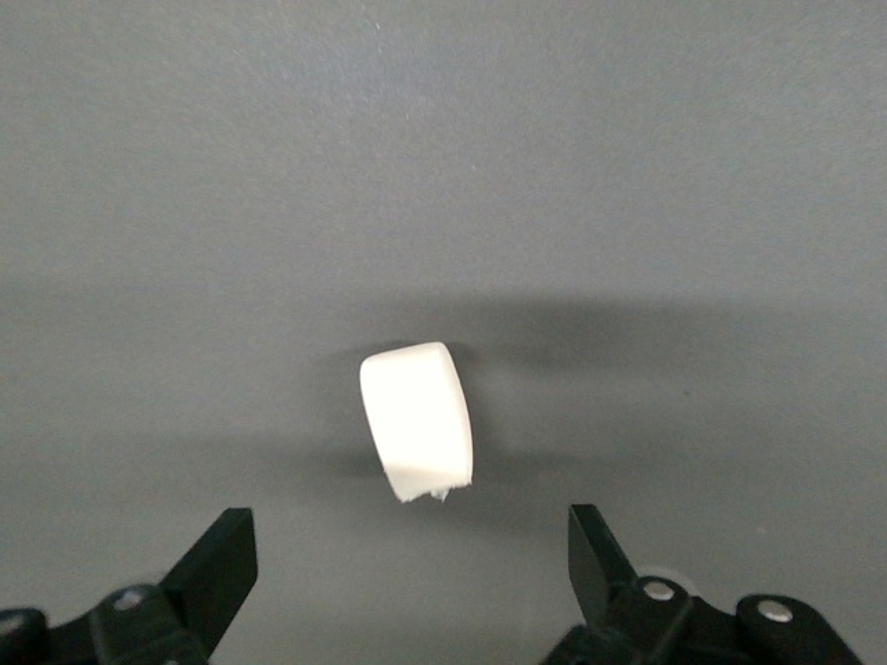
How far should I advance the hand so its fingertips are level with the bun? 4.5 cm
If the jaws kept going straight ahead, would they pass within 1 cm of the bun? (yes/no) No
